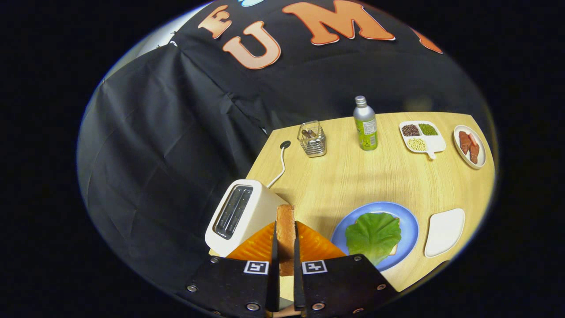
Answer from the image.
Input: Camera-to-leafy greens located at column 373, row 235 range?
Output: That's 235 millimetres.
Input: Give a pixel on the table, and its distance along the optical axis in millimetres.
Output: column 353, row 181, 385 millimetres
Input: Locate the toaster with one point.
Output: column 240, row 214
Input: The point at column 177, row 118 and the point at column 237, row 122: which is further from the camera?
Output: The point at column 237, row 122 lies farther out.
